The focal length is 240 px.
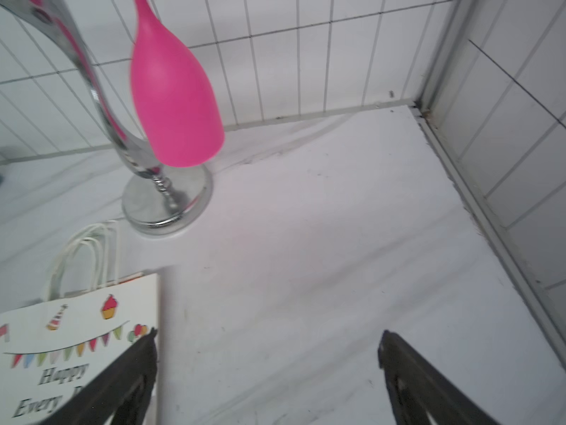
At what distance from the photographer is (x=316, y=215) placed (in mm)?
350

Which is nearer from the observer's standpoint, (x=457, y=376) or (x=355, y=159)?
(x=457, y=376)

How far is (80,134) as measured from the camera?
0.475 meters

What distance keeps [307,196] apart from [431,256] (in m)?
0.175

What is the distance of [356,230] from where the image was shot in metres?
0.332

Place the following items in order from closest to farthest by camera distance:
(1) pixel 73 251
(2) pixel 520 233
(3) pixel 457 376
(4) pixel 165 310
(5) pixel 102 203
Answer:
(3) pixel 457 376 → (4) pixel 165 310 → (2) pixel 520 233 → (1) pixel 73 251 → (5) pixel 102 203

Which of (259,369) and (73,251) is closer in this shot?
(259,369)

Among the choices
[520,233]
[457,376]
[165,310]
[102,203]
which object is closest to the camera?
[457,376]

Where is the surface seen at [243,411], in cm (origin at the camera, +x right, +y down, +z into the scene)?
(-4.0, 18.5, 23.5)

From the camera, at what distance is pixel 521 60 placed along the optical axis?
0.301 m

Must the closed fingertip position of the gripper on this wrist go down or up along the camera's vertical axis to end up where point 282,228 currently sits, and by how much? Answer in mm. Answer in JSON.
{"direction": "up", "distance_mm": 30}

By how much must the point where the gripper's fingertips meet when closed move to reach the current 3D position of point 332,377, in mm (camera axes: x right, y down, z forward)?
(55, 106, 150)

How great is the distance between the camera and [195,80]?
0.663ft

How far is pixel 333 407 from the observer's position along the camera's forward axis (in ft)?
0.765

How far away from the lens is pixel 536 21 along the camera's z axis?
281 mm

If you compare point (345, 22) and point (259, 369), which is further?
point (345, 22)

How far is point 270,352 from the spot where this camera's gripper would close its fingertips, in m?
0.190

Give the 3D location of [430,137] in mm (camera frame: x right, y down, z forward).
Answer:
(251, -119, 425)

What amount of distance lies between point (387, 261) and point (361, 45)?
312 millimetres

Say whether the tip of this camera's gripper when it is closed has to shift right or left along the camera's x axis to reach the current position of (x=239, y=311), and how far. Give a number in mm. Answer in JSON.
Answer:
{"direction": "left", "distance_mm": 48}

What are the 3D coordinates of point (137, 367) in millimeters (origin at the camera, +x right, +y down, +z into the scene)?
(-48, 48, 76)

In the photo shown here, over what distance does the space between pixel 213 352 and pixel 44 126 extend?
551 mm

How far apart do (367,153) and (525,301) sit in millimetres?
256

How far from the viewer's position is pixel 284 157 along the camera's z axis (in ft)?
1.371

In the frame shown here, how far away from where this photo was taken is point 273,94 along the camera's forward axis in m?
0.436

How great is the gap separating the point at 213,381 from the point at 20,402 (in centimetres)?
21.7

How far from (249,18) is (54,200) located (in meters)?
0.448
